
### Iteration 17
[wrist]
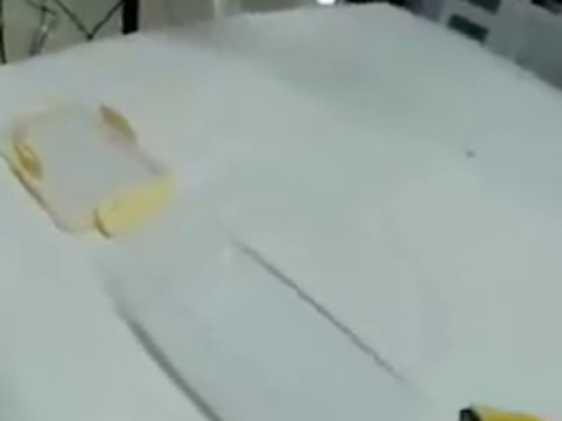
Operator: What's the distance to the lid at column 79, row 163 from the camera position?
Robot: 37.9 cm

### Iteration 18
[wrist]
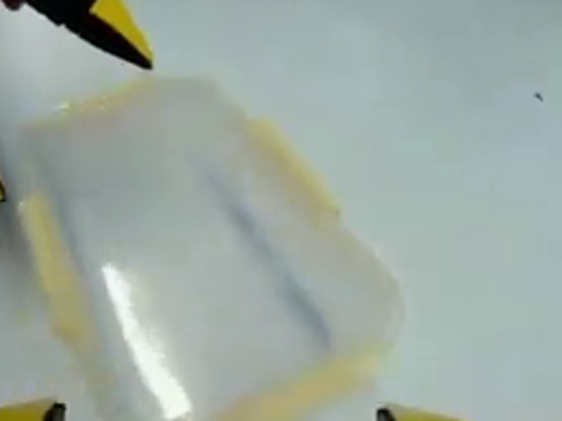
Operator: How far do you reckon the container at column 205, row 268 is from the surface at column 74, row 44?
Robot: 27.8 cm

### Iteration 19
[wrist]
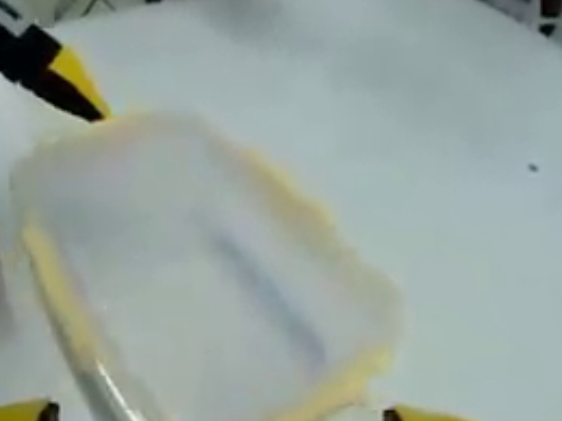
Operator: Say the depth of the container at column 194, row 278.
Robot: 24.8 cm
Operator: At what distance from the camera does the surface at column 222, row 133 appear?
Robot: 35.2 cm
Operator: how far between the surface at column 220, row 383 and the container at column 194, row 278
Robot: 6.5 cm
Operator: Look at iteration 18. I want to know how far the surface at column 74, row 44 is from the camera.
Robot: 37.8 cm
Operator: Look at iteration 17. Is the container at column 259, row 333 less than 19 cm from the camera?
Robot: no
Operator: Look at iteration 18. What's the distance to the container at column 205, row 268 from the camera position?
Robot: 23.7 cm
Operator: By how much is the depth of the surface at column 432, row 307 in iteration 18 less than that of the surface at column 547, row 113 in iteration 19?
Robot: 26.3 cm
